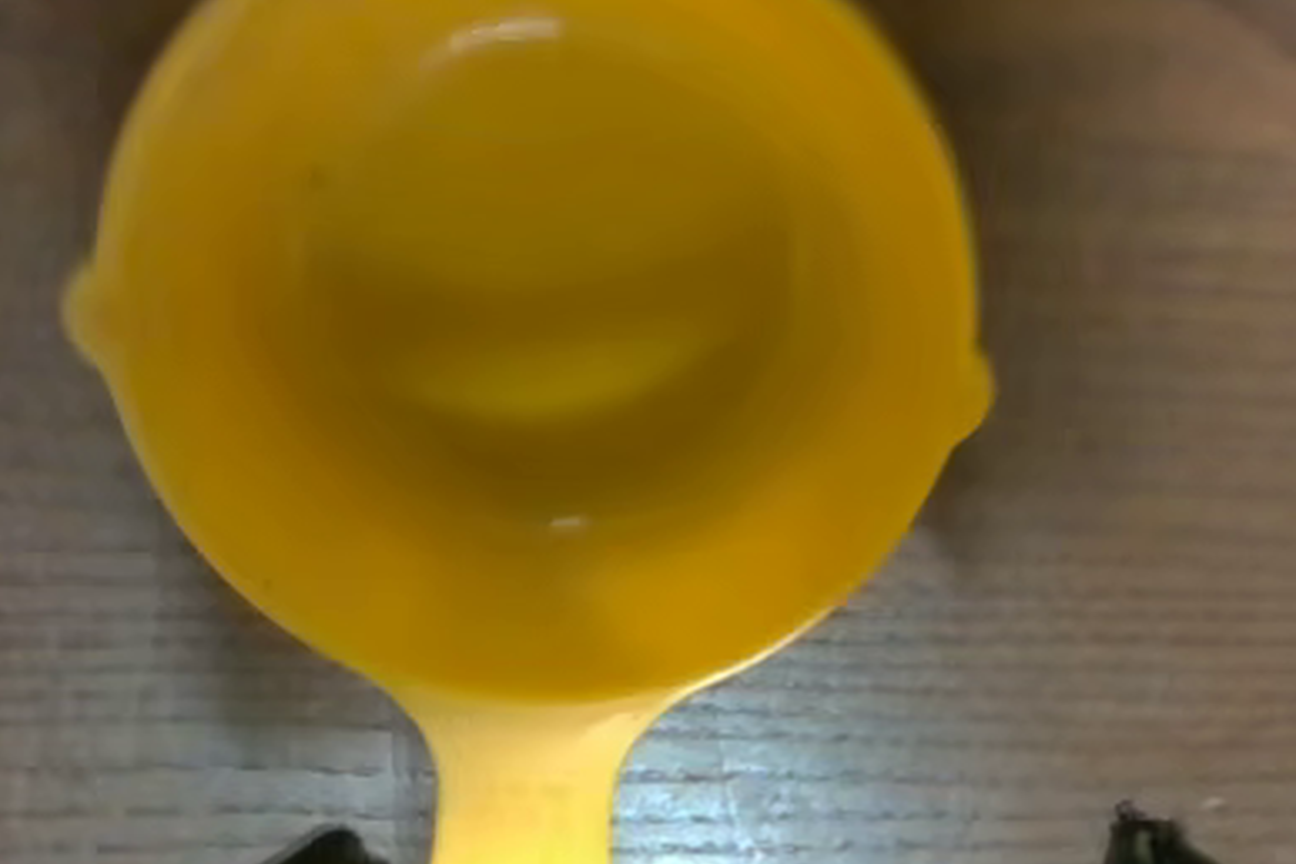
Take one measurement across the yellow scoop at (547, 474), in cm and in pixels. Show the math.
Real size ≈ 6.4 cm
Edge pixels: (257, 602), (974, 286)
Apparent size = sqrt((974 - 257)^2 + (602 - 286)^2) = 784 px
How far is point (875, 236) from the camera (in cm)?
9.7
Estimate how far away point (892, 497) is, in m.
0.095
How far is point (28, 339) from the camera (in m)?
0.105
